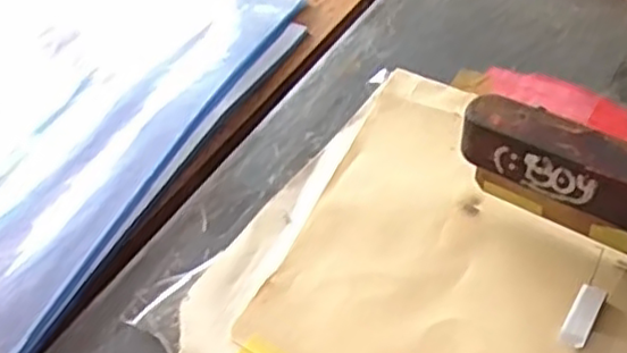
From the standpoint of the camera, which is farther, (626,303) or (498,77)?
(498,77)

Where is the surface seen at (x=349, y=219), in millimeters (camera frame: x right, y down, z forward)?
(19, 23, 390)

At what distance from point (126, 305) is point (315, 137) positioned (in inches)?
5.53

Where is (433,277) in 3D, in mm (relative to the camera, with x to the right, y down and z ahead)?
(60, 50, 363)

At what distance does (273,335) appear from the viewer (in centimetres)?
35.2

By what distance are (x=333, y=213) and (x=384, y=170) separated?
41 millimetres

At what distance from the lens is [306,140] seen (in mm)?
431

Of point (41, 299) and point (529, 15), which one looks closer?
point (41, 299)

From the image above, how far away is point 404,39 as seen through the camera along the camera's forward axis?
48.4cm

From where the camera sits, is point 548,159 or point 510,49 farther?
point 510,49

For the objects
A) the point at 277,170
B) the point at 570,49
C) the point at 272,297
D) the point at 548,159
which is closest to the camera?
the point at 548,159

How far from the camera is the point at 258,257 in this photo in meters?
0.38

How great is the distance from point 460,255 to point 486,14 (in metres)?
0.20

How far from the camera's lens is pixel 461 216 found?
38.3 cm

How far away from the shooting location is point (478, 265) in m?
0.36

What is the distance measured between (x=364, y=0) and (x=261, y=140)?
0.15 metres

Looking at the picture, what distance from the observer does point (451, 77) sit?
459 millimetres

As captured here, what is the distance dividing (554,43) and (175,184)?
0.25 metres

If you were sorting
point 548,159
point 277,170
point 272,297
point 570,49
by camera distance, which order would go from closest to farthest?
1. point 548,159
2. point 272,297
3. point 277,170
4. point 570,49

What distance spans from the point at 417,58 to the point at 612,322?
0.21 m

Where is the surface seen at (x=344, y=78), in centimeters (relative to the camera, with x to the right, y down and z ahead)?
(2.0, -6.1, 46.5)

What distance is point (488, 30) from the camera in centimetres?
48.1

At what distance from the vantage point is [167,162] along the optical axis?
16.55 inches
